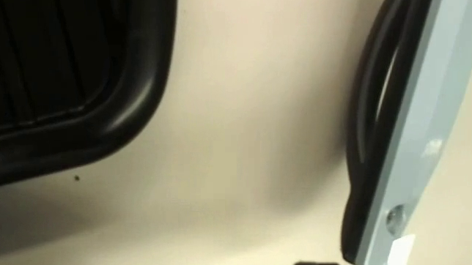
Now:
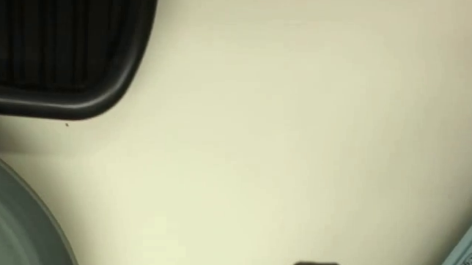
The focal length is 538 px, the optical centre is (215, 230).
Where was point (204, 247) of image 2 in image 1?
out of view
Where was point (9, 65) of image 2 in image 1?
out of view
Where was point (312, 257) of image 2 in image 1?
out of view
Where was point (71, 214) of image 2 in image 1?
out of view
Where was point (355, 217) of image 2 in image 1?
out of view
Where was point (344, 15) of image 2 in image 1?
out of view
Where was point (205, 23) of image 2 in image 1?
out of view
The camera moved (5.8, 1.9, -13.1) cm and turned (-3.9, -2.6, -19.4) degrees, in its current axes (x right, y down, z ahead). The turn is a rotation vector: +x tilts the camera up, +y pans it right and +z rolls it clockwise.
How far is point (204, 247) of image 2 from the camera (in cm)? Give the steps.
Match in image 1: out of view, so can't triangulate
Estimated depth ~ 36.0 cm
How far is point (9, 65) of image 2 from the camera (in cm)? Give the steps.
Match in image 1: out of view, so can't triangulate
Estimated depth ~ 31.0 cm
